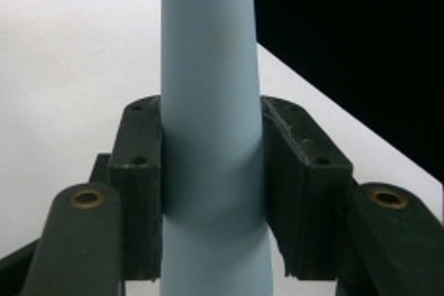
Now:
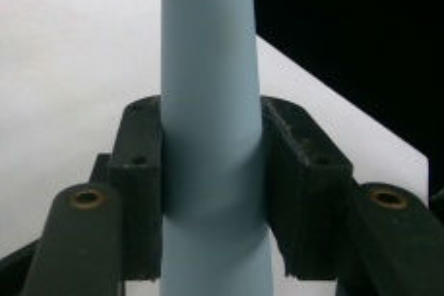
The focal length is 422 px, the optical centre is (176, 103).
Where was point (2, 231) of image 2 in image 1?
hidden
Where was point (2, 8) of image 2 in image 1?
[40, 27]
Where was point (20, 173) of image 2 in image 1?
[59, 186]
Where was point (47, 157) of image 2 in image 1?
[83, 172]
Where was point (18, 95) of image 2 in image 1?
[56, 112]
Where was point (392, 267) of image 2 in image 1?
on the gripper
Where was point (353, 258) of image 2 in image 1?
on the gripper
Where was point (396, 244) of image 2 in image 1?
on the gripper
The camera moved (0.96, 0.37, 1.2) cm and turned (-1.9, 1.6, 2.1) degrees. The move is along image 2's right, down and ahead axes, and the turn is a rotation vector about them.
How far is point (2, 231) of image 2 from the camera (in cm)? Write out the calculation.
Match in image 1: hidden, so can't triangulate
Depth ≈ 15.7 cm
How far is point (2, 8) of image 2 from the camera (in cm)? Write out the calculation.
Match in image 1: (40, 27)
Lens distortion: small
With the camera's turn undone = (40, 27) rotated by (1.9, -1.6, -2.1) degrees = (23, 17)
Parallax in x = 23 − 2 = 21 px
Pixels from centre = 23 − 176 = -153 px
Depth = (focal length × move right − pixels from centre × move ahead) ÷ parallax = (422 × 0.96 − (-153) × 1.2) ÷ 21 = (405.12 − (-183.6)) ÷ 21 = 588.72 ÷ 21 = 28.0 cm
